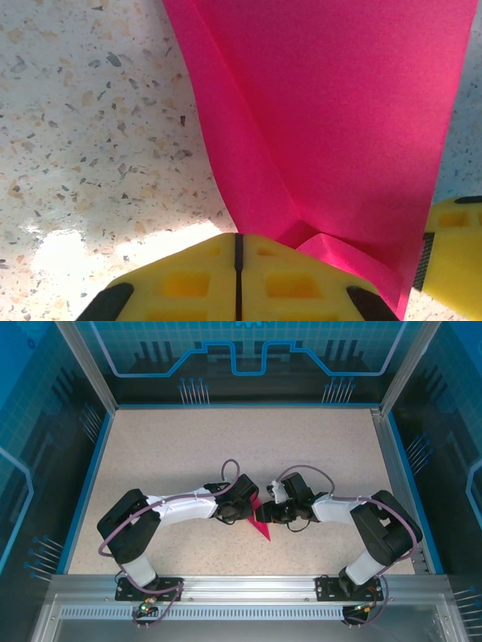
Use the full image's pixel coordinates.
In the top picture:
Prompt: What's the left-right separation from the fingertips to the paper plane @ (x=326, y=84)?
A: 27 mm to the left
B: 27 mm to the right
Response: B

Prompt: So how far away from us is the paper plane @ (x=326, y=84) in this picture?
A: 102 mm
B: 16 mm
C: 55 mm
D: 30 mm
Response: A

